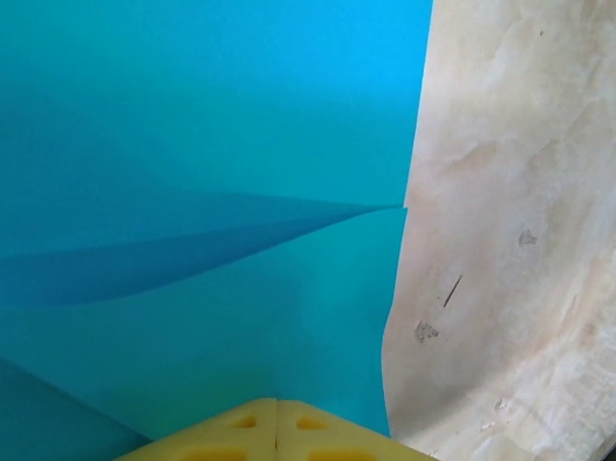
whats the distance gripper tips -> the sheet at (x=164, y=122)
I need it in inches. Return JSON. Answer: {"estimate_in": 2.5}
